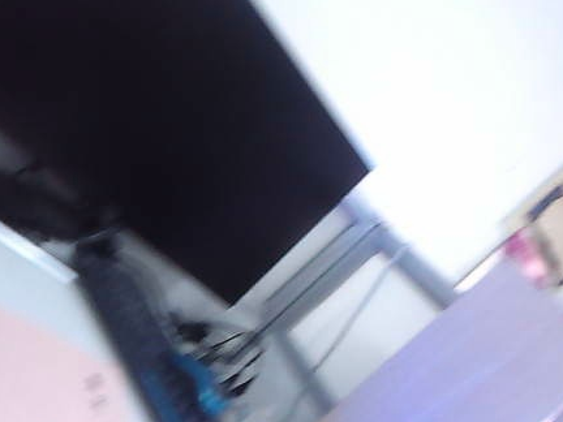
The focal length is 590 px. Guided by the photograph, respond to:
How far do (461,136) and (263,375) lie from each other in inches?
23.82

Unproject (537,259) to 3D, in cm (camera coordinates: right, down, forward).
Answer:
(64.4, 12.3, 149.6)

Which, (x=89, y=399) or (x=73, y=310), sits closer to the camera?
(x=89, y=399)

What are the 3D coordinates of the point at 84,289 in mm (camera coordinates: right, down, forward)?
(-249, 99, 742)

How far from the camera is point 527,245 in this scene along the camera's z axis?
1.449 meters

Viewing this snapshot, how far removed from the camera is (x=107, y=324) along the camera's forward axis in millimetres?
707

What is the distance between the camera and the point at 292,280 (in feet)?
3.759

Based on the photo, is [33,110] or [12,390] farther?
[33,110]

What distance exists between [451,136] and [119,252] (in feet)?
2.211

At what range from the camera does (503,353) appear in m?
0.759

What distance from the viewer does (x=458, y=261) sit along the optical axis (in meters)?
1.362

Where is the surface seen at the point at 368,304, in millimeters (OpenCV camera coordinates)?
(157, 169, 1066)

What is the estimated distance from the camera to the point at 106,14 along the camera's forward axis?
0.660m

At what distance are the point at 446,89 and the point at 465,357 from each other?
1.750 feet

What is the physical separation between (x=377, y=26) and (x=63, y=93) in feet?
1.736

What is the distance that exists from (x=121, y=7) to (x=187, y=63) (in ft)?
0.318

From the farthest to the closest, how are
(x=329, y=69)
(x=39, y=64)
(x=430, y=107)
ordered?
(x=430, y=107), (x=329, y=69), (x=39, y=64)

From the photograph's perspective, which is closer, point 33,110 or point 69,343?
point 69,343

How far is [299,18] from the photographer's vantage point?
912 mm

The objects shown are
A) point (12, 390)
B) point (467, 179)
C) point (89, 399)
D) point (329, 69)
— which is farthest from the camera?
point (467, 179)

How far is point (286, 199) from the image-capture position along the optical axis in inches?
34.44

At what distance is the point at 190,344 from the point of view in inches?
39.75

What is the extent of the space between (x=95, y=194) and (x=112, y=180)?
0.028 m
